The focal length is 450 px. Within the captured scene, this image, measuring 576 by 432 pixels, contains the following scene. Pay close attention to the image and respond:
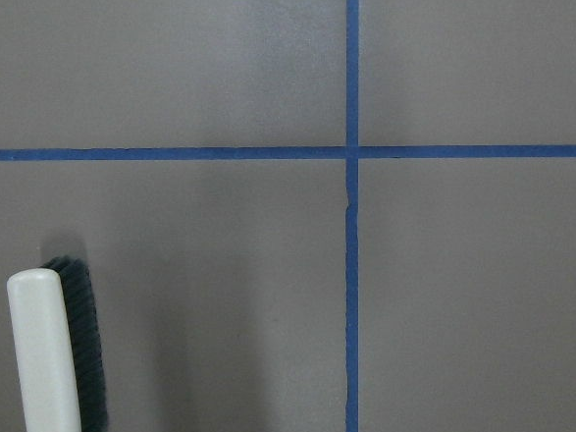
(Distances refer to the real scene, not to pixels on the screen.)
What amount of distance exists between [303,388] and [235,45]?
0.29 m

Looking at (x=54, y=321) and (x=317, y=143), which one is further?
(x=317, y=143)

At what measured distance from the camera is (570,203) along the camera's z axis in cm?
36.5

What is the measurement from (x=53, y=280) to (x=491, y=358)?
341 millimetres

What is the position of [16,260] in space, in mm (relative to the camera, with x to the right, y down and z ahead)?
(-230, 38, 379)

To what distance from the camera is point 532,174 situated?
36.7 cm

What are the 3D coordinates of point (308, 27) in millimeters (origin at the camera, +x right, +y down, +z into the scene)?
(17, -155, 376)

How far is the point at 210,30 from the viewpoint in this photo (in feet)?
1.24

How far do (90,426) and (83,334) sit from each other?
77 mm

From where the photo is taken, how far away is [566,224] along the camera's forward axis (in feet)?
1.20

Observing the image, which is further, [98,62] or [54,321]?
[98,62]

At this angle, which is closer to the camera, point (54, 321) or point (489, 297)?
point (54, 321)

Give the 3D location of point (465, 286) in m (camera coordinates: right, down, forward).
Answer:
(0.143, 0.056, 0.367)

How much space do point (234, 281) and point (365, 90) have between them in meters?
0.19

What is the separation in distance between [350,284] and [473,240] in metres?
0.10

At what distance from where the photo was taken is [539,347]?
0.36 metres

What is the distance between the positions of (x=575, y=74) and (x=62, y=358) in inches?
17.74

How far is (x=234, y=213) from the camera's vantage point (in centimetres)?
37.4

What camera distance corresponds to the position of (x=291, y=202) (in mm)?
373

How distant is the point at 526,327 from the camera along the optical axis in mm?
364

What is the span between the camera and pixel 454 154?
14.52 inches
